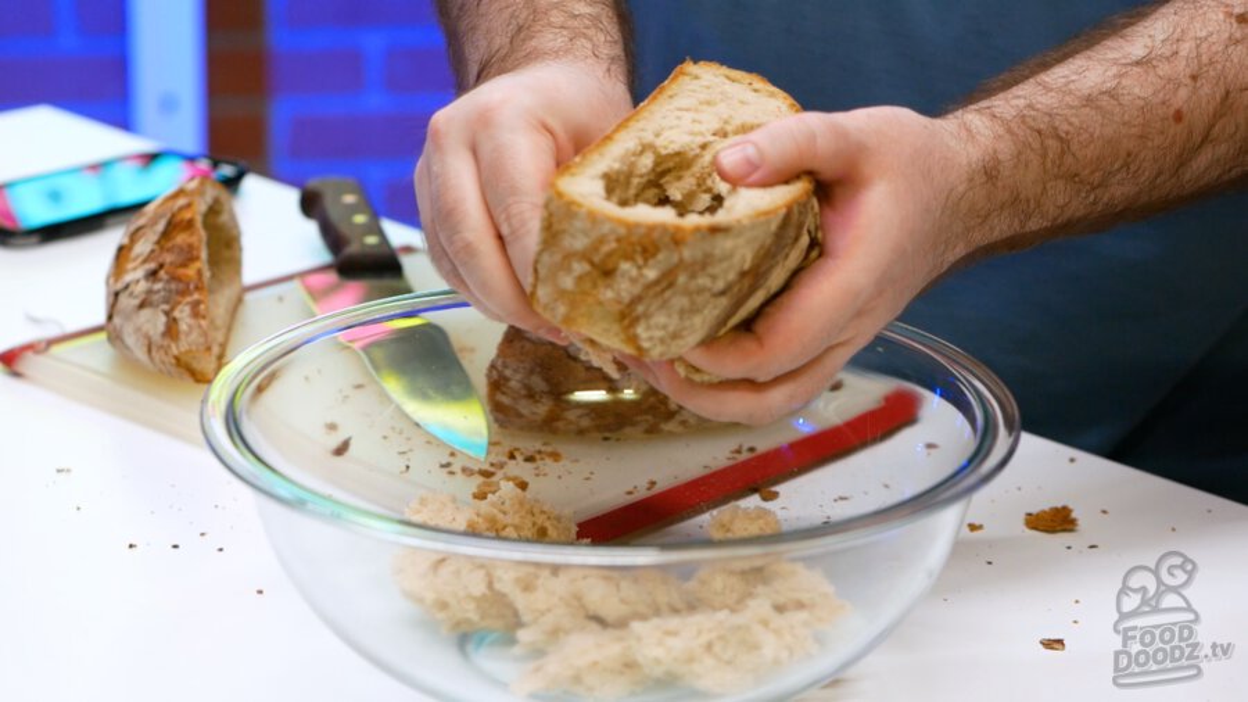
Prompt: how far apart the chef's knife located at x=391, y=341 and the glass bowl rim located at x=533, y=551
Give it in cm. A rough figure will do.
Response: About 26 cm

Prompt: How long is the glass bowl rim located at x=533, y=551 please? Give it in cm. A rough figure will do.
Response: About 30 cm

Prompt: The chef's knife located at x=391, y=341 — depth? Give it in cm. A rough figure will do.
Response: About 98 cm

Prompt: What distance separates the glass bowl rim located at x=533, y=551 from the camera? Give it in cm. A rough figure will do.
Response: About 74 cm

